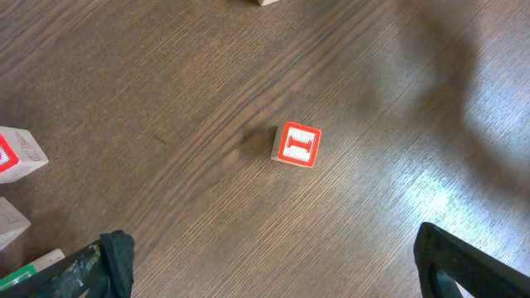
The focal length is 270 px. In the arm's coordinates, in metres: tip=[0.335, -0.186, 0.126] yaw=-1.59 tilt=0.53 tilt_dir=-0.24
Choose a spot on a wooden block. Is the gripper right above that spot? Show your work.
Wooden block: pixel (15, 223)
Where the gripper would land: (243, 198)
Error right in the picture ≈ -0.167 m
Error up in the picture ≈ -0.015 m
Picture right, in the arm's axes = (cos(yaw), sin(yaw)) = (cos(-1.59), sin(-1.59)) = (-0.019, -1.000)
Picture up, in the arm's axes = (-sin(yaw), cos(yaw)) = (1.000, -0.019)
Move = error right × picture right + error up × picture up = -0.167 × (-0.019, -1.000) + (-0.015) × (1.000, -0.019) = (-0.012, 0.167) m
Goal = tip + move = (0.335, -0.186) + (-0.012, 0.167) = (0.323, -0.019) m
Distance to move = √((-0.012)² + 0.167²) = 0.167 m
Lined up (within 0.02 m)? 0.167 ≥ 0.02, so no
